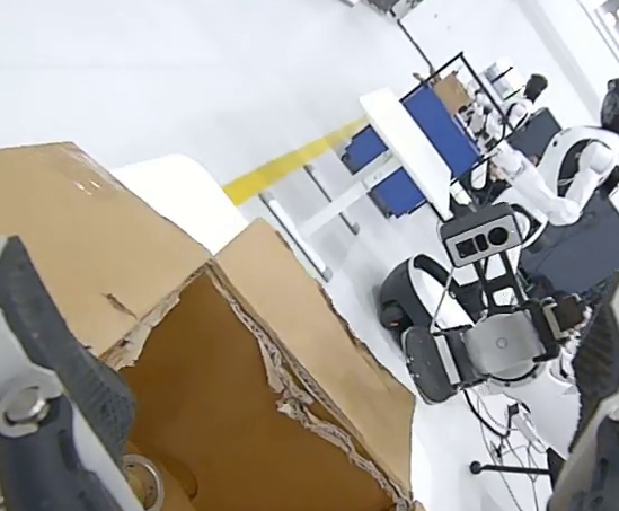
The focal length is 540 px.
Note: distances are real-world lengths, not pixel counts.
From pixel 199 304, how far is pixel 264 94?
3.11 m

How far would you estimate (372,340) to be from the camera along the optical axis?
8.145 feet

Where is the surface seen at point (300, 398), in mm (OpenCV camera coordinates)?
(-6, 98, 370)

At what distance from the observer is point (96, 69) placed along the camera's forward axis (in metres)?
2.00

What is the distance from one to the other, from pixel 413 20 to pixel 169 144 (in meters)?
6.94

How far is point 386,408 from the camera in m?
0.45

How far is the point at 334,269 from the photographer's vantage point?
2607mm

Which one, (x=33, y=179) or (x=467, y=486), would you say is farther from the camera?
(x=467, y=486)

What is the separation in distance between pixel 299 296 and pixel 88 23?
2.13m

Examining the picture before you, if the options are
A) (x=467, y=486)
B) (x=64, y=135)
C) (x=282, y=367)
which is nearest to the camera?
(x=282, y=367)

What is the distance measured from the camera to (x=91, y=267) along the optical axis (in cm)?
27.8

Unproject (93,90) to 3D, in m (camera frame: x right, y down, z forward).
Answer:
(-0.749, -0.570, 1.893)

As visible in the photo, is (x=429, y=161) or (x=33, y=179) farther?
(x=429, y=161)

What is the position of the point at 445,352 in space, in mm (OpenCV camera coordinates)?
(107, 76, 417)

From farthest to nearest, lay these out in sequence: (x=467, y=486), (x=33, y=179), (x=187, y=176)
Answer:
(x=467, y=486), (x=187, y=176), (x=33, y=179)

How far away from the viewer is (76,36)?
6.596 feet

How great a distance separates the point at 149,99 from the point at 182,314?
199.7 centimetres

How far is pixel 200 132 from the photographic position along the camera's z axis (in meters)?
2.37

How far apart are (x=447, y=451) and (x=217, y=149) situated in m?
1.69

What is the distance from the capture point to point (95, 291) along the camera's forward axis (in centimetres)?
26.7

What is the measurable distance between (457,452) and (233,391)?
7.701 feet

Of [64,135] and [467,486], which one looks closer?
[64,135]

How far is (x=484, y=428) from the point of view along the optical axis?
2.94 metres
